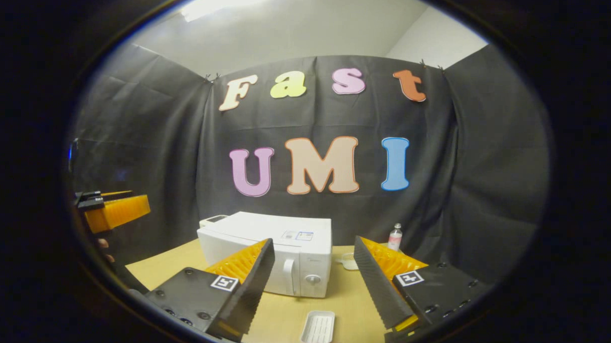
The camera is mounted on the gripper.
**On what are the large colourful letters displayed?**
On the black curtain

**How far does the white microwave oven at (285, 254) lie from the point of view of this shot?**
14.4 inches

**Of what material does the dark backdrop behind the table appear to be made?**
The dark backdrop appears to be made of fabric.

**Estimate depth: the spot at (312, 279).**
13.5 inches

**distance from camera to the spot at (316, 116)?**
32.5 inches

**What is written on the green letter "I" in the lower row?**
The letter "I" in the lower row is blue rather than green, and no writing is apparent on it.

